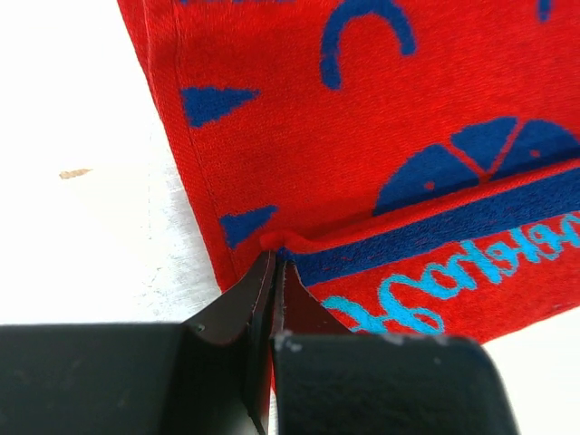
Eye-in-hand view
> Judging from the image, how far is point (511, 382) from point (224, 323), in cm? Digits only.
24.2
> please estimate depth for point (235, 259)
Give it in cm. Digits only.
15.4
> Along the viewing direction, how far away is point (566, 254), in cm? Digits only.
19.3
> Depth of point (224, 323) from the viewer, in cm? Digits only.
7.7
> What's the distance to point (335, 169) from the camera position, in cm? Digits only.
15.1
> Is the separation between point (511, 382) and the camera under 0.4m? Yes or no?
yes
